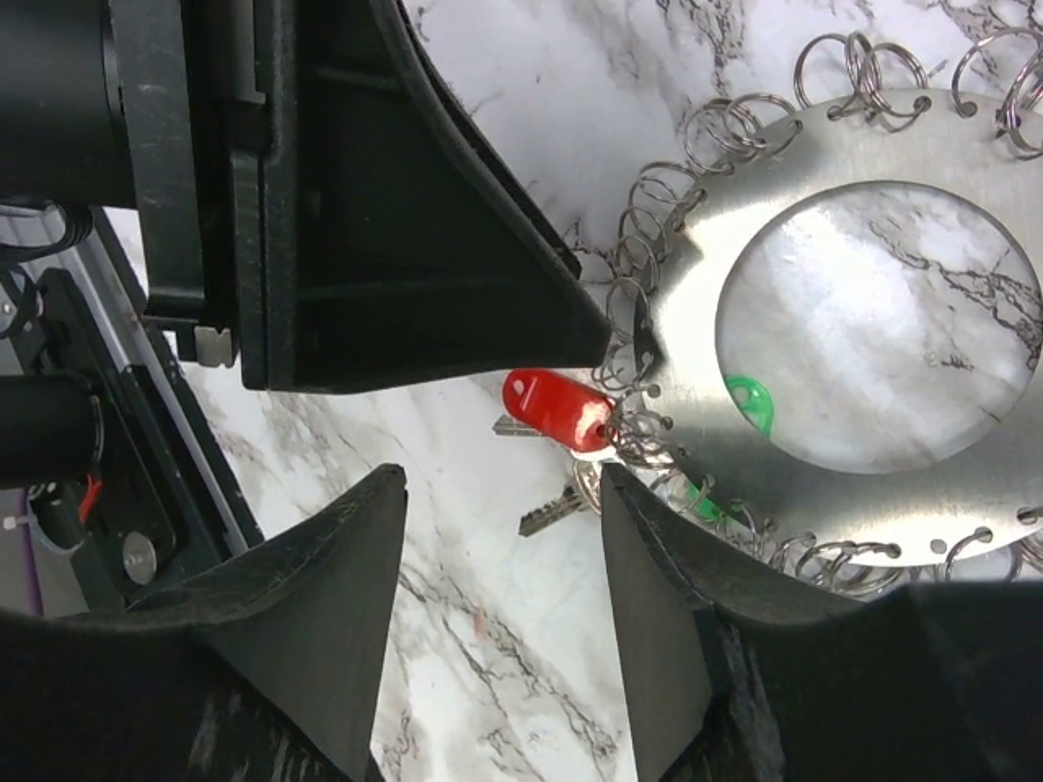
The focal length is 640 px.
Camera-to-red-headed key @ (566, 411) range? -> About 23.6 cm
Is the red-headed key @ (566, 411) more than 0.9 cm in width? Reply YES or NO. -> YES
